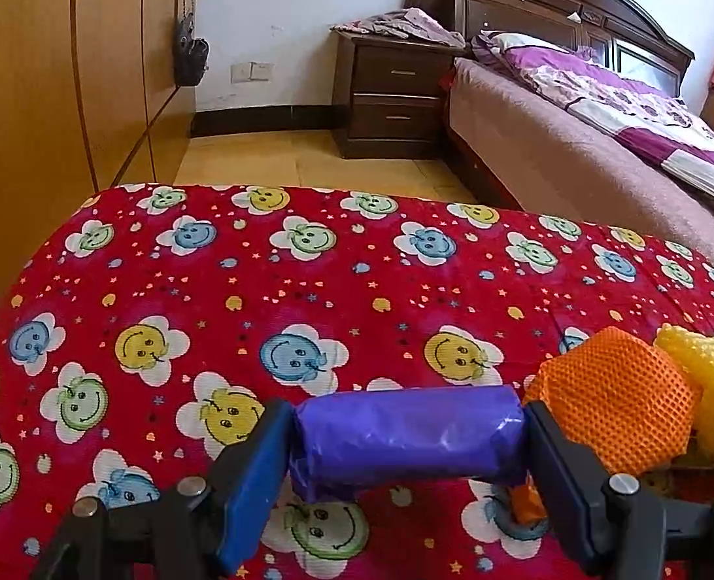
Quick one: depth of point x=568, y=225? Approx. 0.28 m.
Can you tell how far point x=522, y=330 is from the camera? Approx. 0.20 m.
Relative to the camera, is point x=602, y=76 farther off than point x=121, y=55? Yes.
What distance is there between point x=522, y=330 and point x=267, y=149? Approx. 1.63 m.
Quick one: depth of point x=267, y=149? Approx. 1.62 m.
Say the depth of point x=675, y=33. Approx. 1.63 m.
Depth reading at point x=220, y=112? Approx. 1.64 m.
